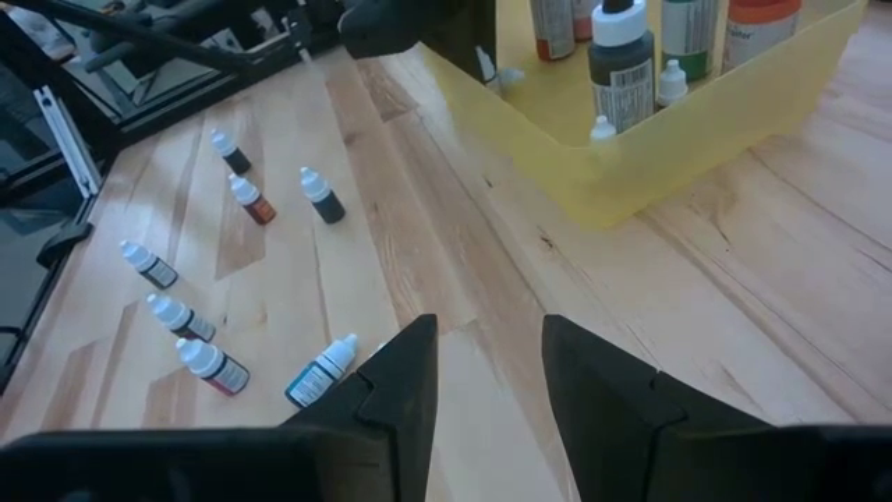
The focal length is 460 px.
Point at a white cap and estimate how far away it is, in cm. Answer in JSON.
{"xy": [620, 27], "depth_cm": 23.7}
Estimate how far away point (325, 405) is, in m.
0.064
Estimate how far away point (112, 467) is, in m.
0.036
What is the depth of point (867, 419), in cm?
16.7
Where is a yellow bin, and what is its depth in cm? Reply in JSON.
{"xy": [605, 179], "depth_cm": 23.1}
